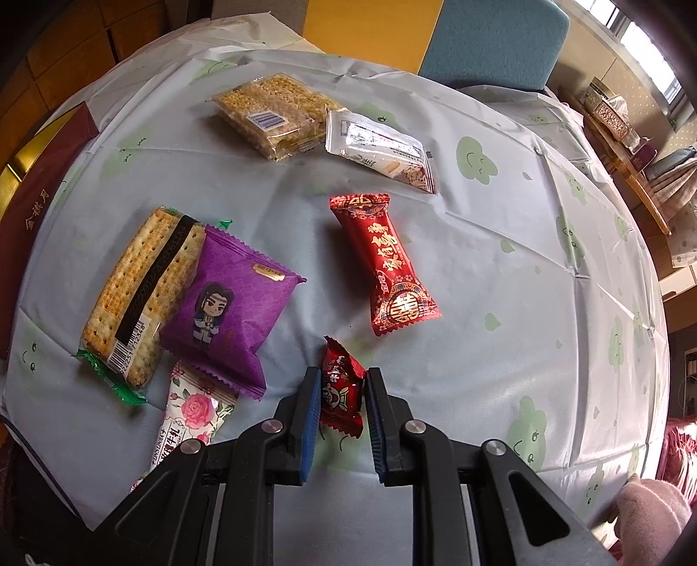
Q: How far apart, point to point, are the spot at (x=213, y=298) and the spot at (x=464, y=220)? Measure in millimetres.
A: 166
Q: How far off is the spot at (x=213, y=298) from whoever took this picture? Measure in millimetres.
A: 99
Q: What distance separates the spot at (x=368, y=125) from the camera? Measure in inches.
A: 6.3
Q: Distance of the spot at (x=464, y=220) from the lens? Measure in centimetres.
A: 17.0
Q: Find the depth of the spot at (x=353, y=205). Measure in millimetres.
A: 148
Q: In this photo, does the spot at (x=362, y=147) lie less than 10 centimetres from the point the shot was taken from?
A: nope
